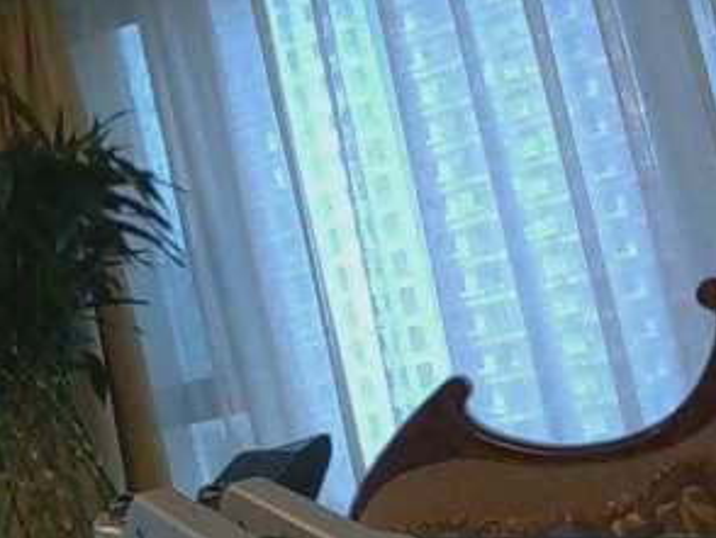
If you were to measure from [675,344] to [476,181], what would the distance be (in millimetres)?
678

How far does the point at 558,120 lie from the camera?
2.44 m

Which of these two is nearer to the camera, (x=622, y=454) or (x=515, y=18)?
(x=622, y=454)

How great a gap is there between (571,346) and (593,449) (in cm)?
65.8

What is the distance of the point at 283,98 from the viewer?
2.77m

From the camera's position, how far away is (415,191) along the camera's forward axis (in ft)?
8.55

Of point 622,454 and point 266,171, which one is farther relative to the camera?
point 266,171

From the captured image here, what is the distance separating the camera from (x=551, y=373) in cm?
245.7

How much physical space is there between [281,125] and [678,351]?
127.7 cm

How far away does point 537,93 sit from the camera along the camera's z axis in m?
2.46

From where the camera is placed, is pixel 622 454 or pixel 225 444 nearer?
pixel 622 454

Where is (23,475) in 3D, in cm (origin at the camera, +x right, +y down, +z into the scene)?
(-70.0, 43.9, 217.2)

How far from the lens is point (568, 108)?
95.66 inches

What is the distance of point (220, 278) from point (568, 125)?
43.82 inches

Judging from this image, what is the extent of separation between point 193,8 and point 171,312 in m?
0.90

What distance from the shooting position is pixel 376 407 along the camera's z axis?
8.739 ft

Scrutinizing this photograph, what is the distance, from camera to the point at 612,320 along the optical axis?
238.7 centimetres

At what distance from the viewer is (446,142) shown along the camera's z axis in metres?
2.57

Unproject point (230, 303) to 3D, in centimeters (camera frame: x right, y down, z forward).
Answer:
(-35.9, 9.7, 286.1)

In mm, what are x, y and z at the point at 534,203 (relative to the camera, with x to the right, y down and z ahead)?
(466, -173, 2469)

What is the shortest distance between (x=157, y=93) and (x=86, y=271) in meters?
0.85
